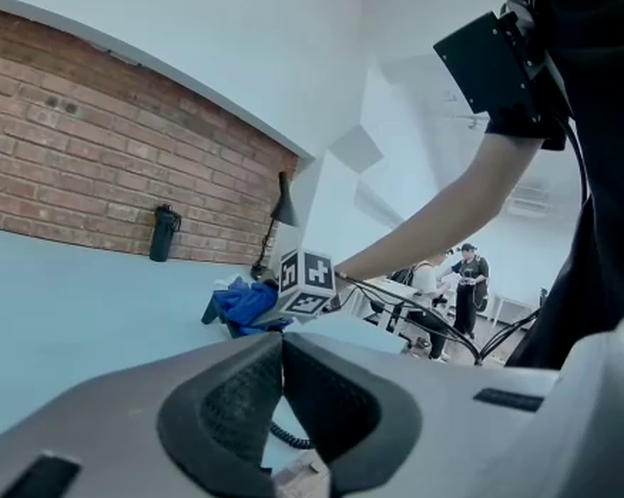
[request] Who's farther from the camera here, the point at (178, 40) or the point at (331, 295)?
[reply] The point at (178, 40).
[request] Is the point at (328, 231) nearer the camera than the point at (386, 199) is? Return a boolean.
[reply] True
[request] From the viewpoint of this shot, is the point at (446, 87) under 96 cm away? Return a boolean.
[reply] False
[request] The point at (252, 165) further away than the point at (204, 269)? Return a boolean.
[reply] True
